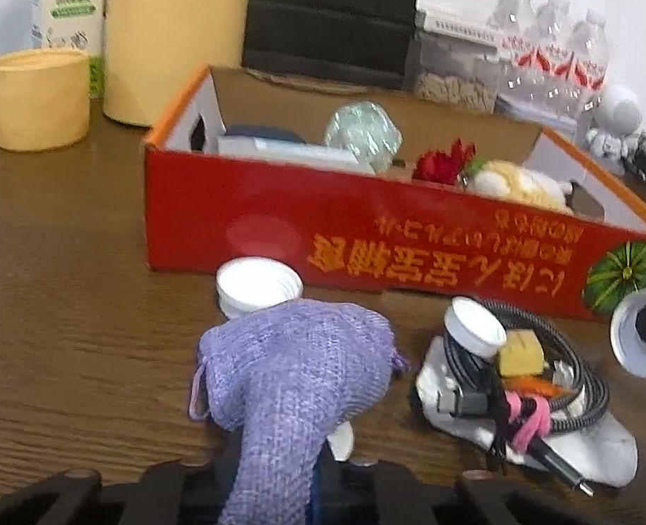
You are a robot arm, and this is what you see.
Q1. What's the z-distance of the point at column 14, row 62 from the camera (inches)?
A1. 16.0 inches.

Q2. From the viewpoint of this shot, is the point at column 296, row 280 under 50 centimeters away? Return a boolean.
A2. True

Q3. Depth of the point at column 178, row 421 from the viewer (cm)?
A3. 19.4 centimeters.

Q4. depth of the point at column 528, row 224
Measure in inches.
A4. 10.7 inches.

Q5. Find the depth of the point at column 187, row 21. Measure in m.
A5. 0.428 meters.

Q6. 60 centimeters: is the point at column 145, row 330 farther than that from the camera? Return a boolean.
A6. False

